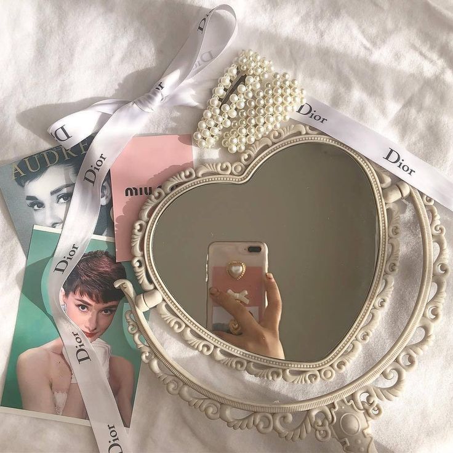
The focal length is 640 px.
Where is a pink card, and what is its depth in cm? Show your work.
Location: (143, 179)
Edge pixels: (116, 259), (168, 136)
Span in the image = √((168 − 116)² + (259 − 136)²) = 134 px
Physical span ≈ 10.0 cm
Depth = focal length × physical span / span in the image = 640 × 10.0 / 134 = 47.8 cm
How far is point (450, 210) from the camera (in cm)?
48.3
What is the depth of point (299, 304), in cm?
46.0
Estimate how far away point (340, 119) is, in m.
0.47
